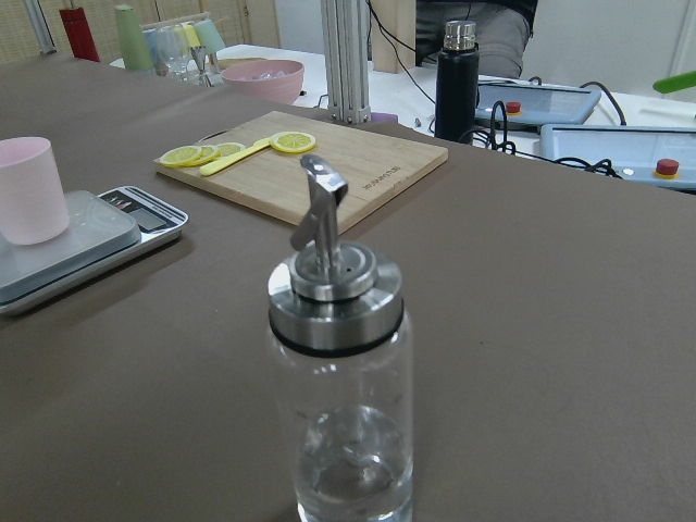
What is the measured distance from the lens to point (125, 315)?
0.440m

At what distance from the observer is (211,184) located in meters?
0.622

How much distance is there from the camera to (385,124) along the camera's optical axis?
0.774m

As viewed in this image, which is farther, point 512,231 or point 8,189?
point 512,231

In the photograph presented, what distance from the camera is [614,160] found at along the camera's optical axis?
2.643 ft

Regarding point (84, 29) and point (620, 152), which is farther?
point (84, 29)

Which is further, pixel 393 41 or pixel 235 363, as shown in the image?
pixel 393 41

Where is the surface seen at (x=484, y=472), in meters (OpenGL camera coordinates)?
(0.080, -0.126, -0.297)

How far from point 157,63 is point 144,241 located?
1.001m

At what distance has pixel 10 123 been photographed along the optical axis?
939mm

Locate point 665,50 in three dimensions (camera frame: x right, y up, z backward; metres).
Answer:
(1.305, 0.864, -2.068)

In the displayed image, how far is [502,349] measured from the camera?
1.238ft

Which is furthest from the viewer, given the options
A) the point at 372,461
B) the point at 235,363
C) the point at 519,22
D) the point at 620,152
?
the point at 519,22

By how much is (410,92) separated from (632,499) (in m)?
1.135

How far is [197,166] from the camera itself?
66.2 centimetres

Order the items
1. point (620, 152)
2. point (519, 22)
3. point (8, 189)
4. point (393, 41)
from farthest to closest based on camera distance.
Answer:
point (519, 22), point (393, 41), point (620, 152), point (8, 189)

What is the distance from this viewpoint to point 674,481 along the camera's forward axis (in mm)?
284

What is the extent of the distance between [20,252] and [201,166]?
0.832 ft

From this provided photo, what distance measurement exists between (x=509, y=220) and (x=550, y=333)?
0.573 feet

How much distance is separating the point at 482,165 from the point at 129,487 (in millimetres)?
524

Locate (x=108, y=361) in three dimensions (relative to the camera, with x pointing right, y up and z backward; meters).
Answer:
(-0.189, -0.080, -0.395)

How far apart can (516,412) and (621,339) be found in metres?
0.114

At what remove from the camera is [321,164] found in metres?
0.187
